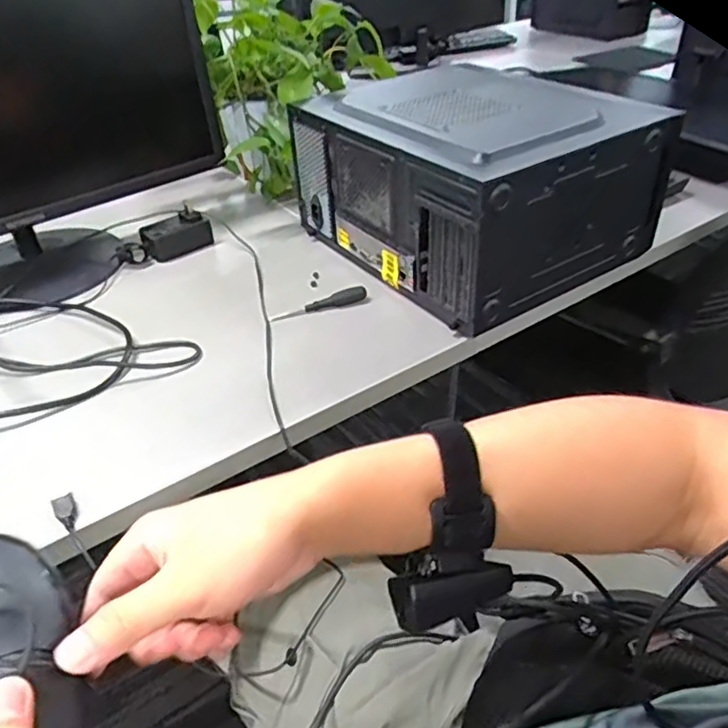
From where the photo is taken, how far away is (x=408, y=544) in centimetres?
35.0

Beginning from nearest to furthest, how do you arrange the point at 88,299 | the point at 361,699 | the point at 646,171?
the point at 361,699 → the point at 646,171 → the point at 88,299

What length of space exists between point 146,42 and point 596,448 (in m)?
0.748

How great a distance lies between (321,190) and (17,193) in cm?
47.3

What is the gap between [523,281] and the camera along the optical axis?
677mm

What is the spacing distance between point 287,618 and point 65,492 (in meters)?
0.230

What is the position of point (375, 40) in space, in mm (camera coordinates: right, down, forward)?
(17, -483, 932)

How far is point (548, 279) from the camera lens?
2.250 ft

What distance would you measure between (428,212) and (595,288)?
0.830 ft

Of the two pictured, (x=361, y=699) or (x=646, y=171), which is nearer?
(x=361, y=699)

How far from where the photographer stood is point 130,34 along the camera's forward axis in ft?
2.571

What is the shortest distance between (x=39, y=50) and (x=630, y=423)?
0.856 meters

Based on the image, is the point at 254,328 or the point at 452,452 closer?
the point at 452,452

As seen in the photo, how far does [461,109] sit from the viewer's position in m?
0.770

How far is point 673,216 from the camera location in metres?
0.837

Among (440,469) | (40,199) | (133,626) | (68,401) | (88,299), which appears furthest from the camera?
(40,199)

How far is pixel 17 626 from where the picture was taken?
0.930 feet

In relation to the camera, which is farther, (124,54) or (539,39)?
(539,39)

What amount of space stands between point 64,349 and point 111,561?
0.415 m

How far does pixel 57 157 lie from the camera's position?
88.7 cm

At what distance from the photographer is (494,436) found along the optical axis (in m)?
0.347

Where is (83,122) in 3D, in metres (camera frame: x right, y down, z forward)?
(-0.387, -0.334, 0.861)

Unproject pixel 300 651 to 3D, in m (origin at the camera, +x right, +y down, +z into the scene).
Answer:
(-0.055, 0.252, 0.546)
